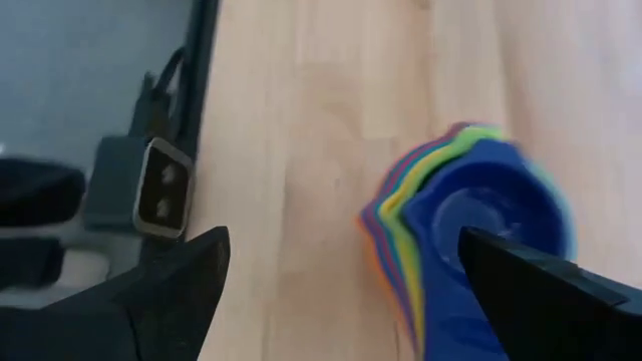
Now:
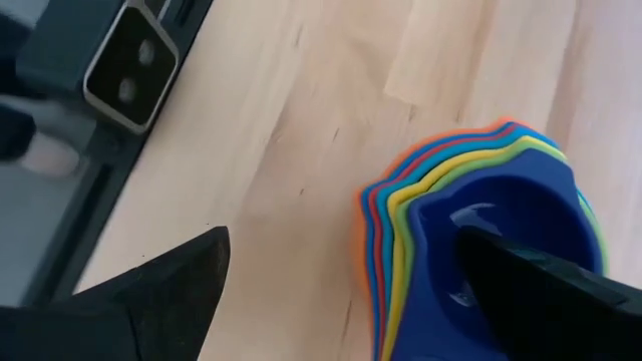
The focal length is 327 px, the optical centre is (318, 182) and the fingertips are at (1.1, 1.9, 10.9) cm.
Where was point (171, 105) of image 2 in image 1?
[196, 205]
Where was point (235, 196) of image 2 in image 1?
[270, 259]
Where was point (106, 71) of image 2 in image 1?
[147, 200]
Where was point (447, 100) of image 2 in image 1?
[418, 125]
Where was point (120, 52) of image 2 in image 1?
[152, 181]
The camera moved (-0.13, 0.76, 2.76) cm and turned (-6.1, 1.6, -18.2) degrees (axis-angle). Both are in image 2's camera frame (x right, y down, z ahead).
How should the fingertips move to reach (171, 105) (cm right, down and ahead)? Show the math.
Match in image 1: (196, 205)
Lens distortion: small
With the camera's turn undone = (196, 205) rotated by (6.1, -1.6, 18.2) degrees = (189, 129)
Parallax in y = 129 − 105 = 24 px
Pixels from centre = 129 − 182 = -53 px
Depth = (focal length × move down − pixels from centre × move ahead) ÷ parallax = (327 × 0.76 − (-53) × 2.76) ÷ 24 = (248.52 − (-146.28)) ÷ 24 = 394.8 ÷ 24 = 16.4 cm
Right of the camera = (x − centre x) × depth ÷ focal length = (171 − 318) × 16.4 ÷ 327 = -7.4 cm
Down from the camera = (y − centre y) × depth ÷ focal length = (105 − 182) × 16.4 ÷ 327 = -3.9 cm
From the fingertips = (right, down, depth) − fingertips = (-7.4, -3.9, 16.4) − (1.1, 1.9, 10.9) = (-8.5, -5.8, 5.5) cm
Is that point where the fingertips would close? no
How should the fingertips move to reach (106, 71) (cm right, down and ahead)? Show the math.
Match in image 1: (147, 200)
Lens distortion: small
With the camera's turn undone = (147, 200) rotated by (6.1, -1.6, 18.2) degrees = (142, 109)
Parallax in y = 109 − 71 = 38 px
Pixels from centre = 109 − 182 = -73 px
Depth = (focal length × move down − pixels from centre × move ahead) ÷ parallax = (327 × 0.76 − (-73) × 2.76) ÷ 38 = (248.52 − (-201.48)) ÷ 38 = 450 ÷ 38 = 11.8 cm
Right of the camera ≈ -7.8 cm
Down from the camera ≈ -4.1 cm
From the fingertips = (right, down, depth) − fingertips = (-7.8, -4.1, 11.8) − (1.1, 1.9, 10.9) = (-8.9, -6.0, 0.9) cm
Is that point where the fingertips would close? no
